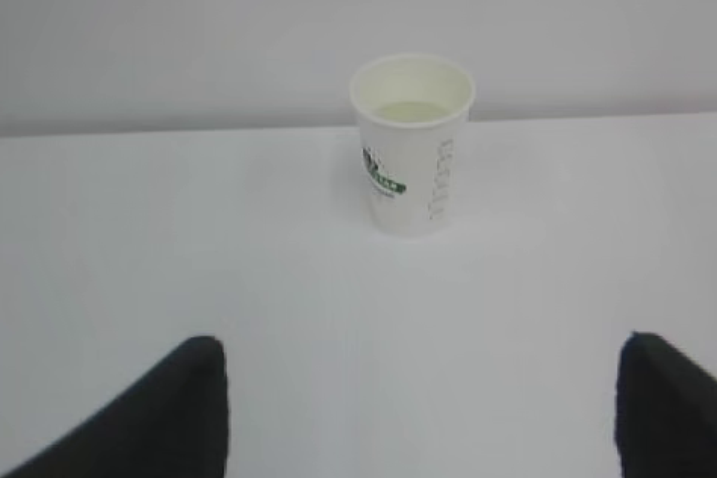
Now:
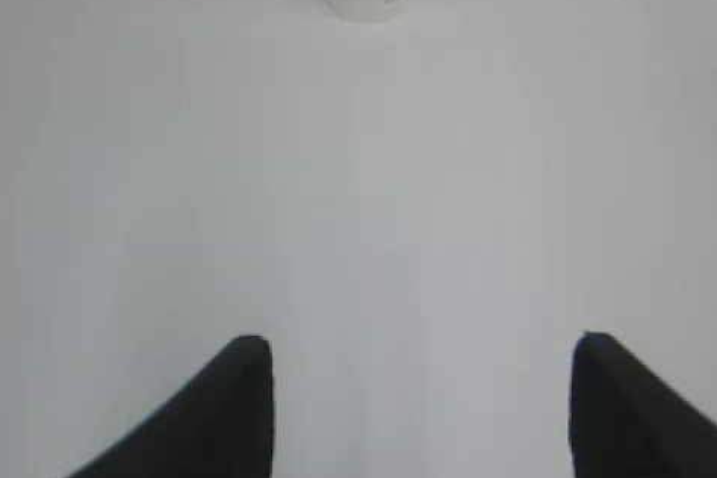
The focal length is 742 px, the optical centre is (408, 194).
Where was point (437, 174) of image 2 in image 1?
[482, 412]
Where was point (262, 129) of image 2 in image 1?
[304, 355]
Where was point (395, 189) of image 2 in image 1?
[438, 429]
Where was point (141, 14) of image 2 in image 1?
[194, 229]
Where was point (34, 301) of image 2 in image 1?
out of view
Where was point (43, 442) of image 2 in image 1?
out of view
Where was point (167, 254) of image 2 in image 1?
out of view
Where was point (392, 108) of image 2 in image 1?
[435, 333]
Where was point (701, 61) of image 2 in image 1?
out of view
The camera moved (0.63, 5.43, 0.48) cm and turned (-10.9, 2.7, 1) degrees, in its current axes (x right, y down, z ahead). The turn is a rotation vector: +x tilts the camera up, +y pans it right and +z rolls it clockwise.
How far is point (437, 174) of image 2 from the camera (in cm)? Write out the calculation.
Match in image 1: (482, 412)
Lens distortion: small
With the camera's turn undone = (482, 412) rotated by (10.9, -2.7, -1) degrees = (447, 264)
Disparity in y = 264 - 174 = 90 px
Pixels from centre = 264 - 194 = 70 px
Depth = (focal length × move down - pixels from centre × move ahead) / disparity = (742 × 5.43 - 70 × 0.48) / 90 = (4029.06 - 33.6) / 90 = 3995.46 / 90 = 44.4 cm
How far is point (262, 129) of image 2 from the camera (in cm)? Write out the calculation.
Match in image 1: (304, 355)
Lens distortion: small
With the camera's turn undone = (304, 355) rotated by (10.9, -2.7, -1) degrees = (272, 214)
Disparity in y = 214 - 129 = 85 px
Pixels from centre = 214 - 194 = 20 px
Depth = (focal length × move down - pixels from centre × move ahead) / disparity = (742 × 5.43 - 20 × 0.48) / 85 = (4029.06 - 9.6) / 85 = 4019.46 / 85 = 47.3 cm
